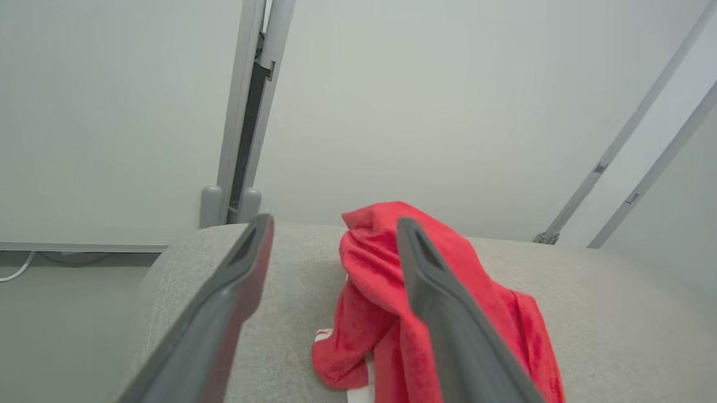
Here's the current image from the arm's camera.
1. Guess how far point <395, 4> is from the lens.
About 57.8 centimetres
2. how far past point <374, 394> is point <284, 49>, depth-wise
About 33.0 centimetres
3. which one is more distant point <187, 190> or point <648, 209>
Point <648, 209>
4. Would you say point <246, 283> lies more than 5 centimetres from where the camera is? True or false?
True
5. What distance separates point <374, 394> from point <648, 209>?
About 130.4 centimetres
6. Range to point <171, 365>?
About 5.4 centimetres
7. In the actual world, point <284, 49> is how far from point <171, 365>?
About 58.4 centimetres
